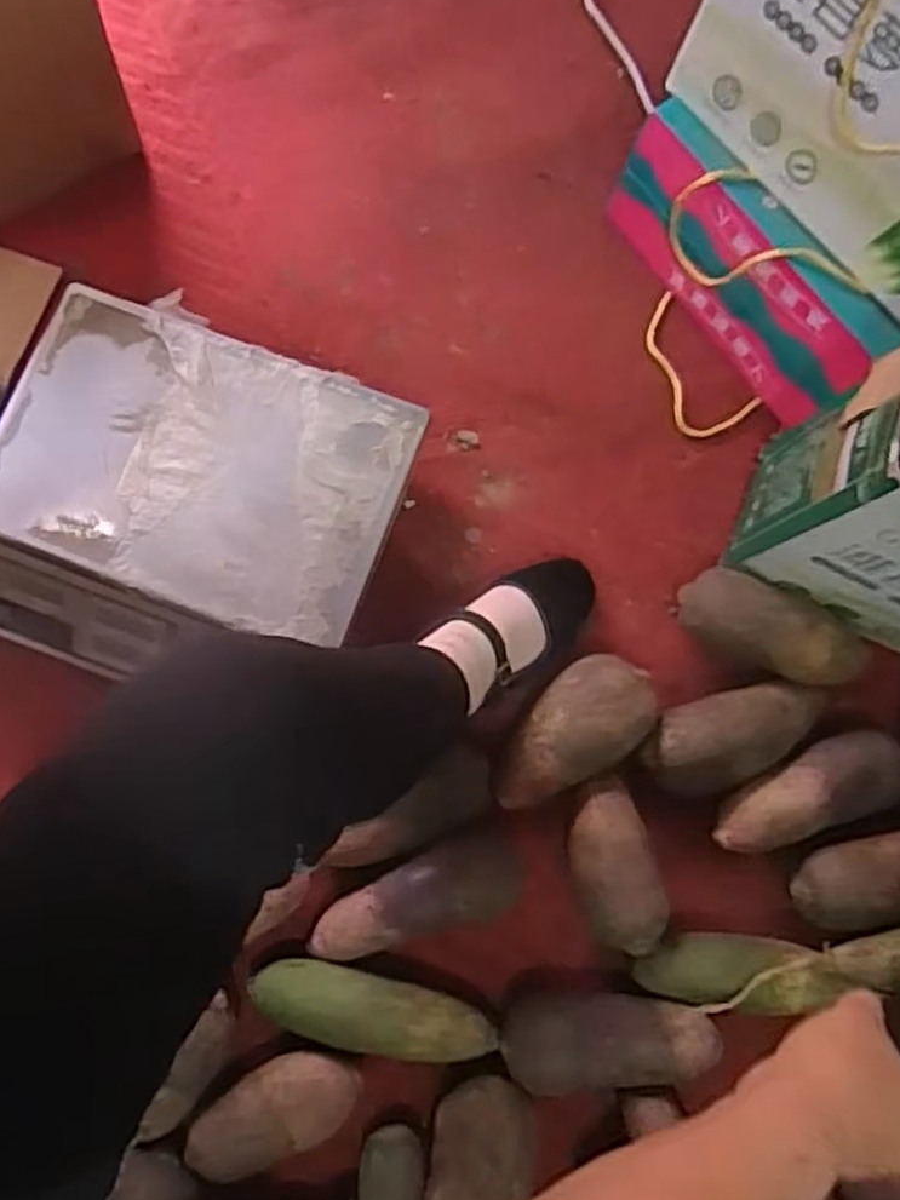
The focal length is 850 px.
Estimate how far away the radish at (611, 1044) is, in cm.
66.7
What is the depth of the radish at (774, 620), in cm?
74.4
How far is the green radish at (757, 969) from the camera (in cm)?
67.5
